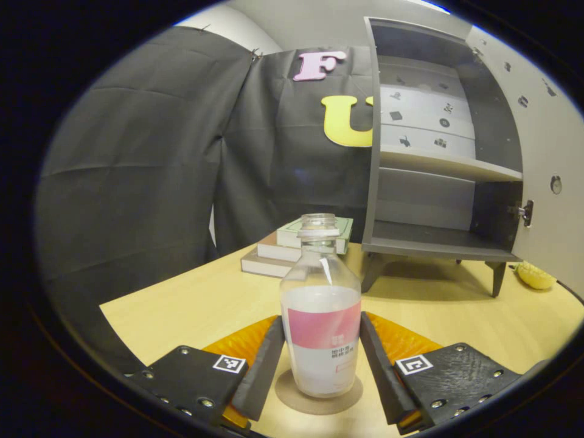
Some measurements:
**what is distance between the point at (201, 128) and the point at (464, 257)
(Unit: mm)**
about 1142 millimeters

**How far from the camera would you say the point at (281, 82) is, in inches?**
about 33.3 inches

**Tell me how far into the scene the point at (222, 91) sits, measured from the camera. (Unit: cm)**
about 82.7 centimeters

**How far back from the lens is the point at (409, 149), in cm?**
about 29.9 centimeters

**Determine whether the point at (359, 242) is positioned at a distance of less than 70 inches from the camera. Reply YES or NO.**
YES

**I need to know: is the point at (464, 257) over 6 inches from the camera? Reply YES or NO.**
YES

